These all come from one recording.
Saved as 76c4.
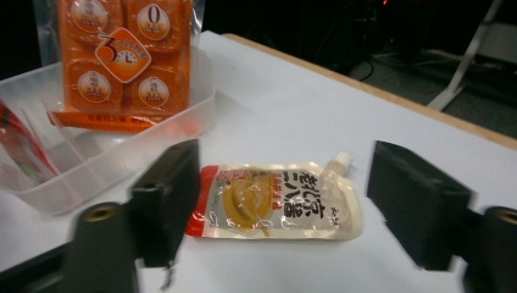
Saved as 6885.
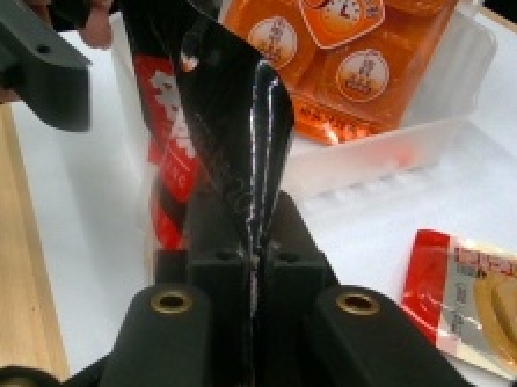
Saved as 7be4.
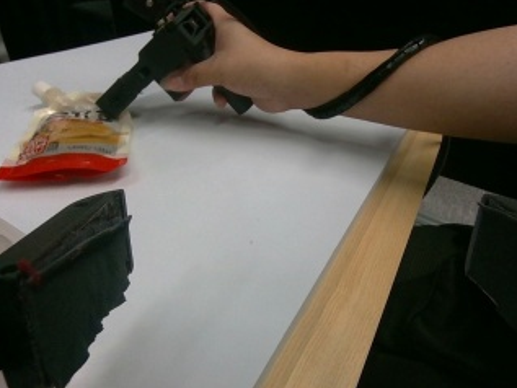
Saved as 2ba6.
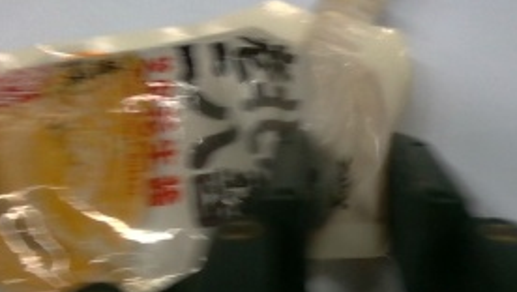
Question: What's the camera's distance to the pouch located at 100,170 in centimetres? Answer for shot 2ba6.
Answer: 10.7

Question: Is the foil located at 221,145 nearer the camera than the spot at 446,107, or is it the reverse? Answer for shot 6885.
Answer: foil located at 221,145

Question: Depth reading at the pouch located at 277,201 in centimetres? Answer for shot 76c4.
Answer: 24.5

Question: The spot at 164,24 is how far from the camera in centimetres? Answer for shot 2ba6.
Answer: 15.4

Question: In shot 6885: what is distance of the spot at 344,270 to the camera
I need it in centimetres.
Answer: 31.5

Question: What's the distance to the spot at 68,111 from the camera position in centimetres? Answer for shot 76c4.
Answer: 32.4

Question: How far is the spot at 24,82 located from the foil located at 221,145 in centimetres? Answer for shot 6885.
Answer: 5.6

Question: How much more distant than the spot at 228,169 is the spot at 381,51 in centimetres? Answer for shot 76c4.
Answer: 153.3

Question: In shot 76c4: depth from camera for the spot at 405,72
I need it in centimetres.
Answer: 165.2

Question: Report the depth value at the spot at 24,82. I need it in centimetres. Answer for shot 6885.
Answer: 12.0

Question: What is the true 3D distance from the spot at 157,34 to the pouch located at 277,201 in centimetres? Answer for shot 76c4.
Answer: 23.3

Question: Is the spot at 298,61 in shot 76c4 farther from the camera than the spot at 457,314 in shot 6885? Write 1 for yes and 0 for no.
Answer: 1

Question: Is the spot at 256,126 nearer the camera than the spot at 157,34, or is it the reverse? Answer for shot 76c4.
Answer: spot at 157,34

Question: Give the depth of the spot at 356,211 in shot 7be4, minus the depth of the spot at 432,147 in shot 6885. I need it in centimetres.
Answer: -8.9

